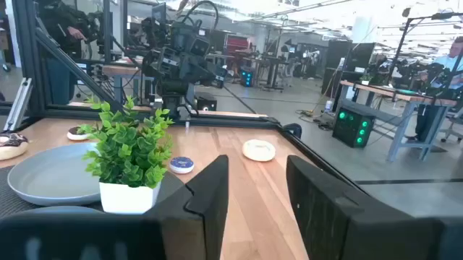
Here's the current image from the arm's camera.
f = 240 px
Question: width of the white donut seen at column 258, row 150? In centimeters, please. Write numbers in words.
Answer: Eight centimetres.

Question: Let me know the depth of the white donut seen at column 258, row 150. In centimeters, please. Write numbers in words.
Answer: Fifty-seven centimetres.

